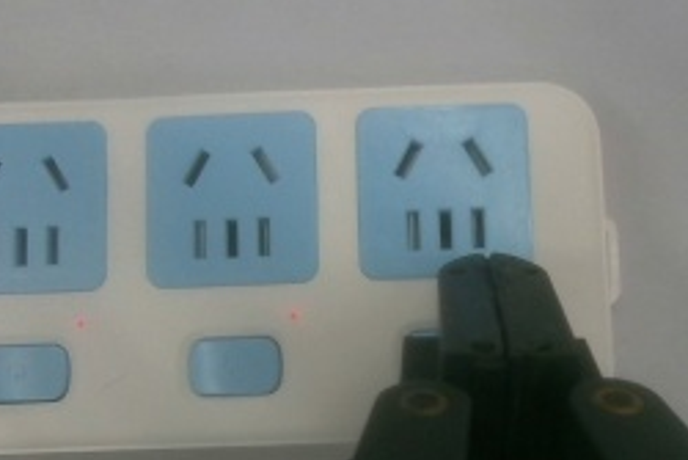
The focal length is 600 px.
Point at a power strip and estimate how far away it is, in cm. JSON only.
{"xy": [144, 271], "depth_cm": 11.7}
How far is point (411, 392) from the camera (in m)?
0.074
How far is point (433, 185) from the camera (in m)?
0.119
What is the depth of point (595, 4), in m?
0.152
